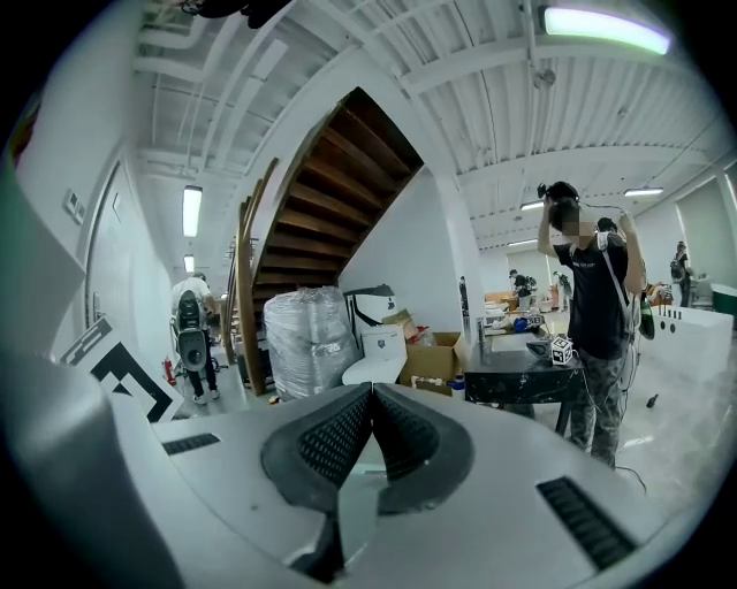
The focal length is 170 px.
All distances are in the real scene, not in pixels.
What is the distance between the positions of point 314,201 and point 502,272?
7144 millimetres

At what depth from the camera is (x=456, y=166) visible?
2483 mm

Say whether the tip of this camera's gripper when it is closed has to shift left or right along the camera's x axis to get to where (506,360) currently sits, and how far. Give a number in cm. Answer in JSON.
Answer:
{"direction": "right", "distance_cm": 81.3}

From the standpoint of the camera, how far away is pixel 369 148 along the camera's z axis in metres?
1.810

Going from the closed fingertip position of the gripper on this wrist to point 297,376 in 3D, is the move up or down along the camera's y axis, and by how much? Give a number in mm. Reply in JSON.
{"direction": "down", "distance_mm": 709}

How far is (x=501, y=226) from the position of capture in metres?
4.635

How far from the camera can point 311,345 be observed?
4.894 feet

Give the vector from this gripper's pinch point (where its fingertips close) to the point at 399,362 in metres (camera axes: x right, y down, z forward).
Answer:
(0.287, 0.617, 1.529)

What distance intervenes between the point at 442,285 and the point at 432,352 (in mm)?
978

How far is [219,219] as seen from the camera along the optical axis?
272.1 centimetres

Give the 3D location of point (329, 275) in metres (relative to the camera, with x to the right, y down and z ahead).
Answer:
(-0.771, -0.367, 3.261)

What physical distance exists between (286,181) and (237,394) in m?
2.961

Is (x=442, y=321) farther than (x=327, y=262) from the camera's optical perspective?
No

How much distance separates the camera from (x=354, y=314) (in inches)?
90.23

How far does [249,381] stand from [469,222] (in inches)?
191.09

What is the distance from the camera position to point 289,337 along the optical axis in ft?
4.919

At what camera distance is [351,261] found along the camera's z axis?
309.8 cm

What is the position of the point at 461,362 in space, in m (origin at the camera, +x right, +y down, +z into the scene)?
(0.962, 0.725, 1.663)

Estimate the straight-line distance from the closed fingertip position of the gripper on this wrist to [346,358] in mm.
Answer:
1732

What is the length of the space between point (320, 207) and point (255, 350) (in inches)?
83.52

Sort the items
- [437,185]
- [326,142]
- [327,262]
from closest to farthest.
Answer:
[326,142] < [437,185] < [327,262]

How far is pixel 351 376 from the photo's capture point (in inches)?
54.45

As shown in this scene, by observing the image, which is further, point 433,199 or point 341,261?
point 341,261

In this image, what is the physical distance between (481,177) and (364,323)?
10.526 ft

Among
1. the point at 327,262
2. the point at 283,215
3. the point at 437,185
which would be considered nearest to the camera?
the point at 283,215

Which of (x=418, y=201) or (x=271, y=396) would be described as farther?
(x=418, y=201)

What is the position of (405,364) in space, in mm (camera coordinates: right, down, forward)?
(412, 807, 1928)
